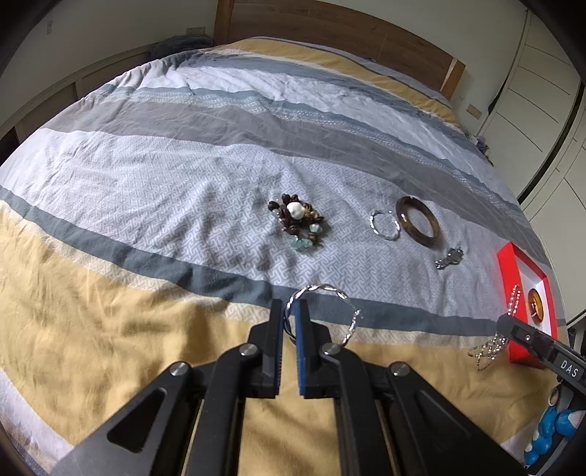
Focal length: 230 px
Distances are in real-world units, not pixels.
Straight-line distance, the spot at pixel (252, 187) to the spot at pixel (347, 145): 202 mm.
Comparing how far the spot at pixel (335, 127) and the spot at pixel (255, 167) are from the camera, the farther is the spot at pixel (335, 127).
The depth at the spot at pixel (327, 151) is 304 mm.
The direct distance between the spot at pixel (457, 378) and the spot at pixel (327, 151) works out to 330 mm.
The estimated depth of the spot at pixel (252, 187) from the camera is 227 mm.
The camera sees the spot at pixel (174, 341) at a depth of 129 mm.
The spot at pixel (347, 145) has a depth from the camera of 335 mm.
